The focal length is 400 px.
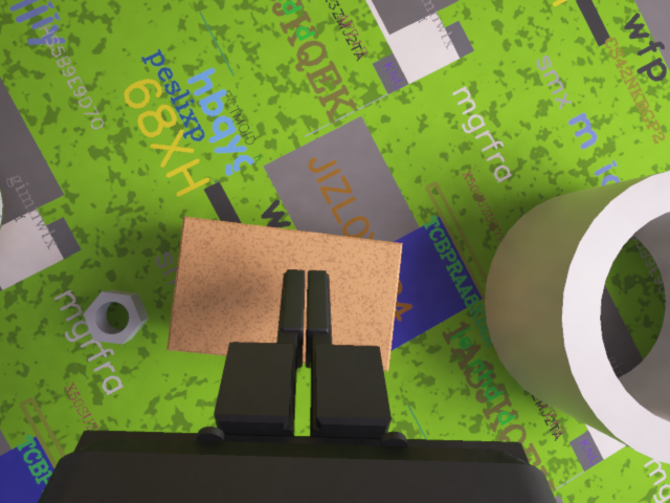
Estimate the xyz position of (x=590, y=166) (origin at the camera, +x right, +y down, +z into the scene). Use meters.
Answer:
(0.119, -0.040, 0.195)

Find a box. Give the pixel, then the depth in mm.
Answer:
(249,284), 135 mm

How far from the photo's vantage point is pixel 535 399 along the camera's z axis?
18.8 cm

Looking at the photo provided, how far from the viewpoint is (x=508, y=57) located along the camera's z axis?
18.9 cm

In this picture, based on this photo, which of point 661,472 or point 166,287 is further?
point 661,472

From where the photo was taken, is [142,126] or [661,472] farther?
[661,472]

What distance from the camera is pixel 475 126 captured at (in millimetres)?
186

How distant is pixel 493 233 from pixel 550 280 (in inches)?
1.76

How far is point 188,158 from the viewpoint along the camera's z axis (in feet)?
0.541

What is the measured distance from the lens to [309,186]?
17.3cm

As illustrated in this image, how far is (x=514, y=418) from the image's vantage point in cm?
18.7

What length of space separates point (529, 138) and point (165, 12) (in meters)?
0.172

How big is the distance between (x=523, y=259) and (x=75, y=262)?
0.601 ft

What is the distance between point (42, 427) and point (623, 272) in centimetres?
26.6

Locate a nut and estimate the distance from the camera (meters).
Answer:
(102, 323), 0.153 meters

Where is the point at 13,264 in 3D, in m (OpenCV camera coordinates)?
(-0.133, 0.005, 0.153)

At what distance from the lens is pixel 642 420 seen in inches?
5.59

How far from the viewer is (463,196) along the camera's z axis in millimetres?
185
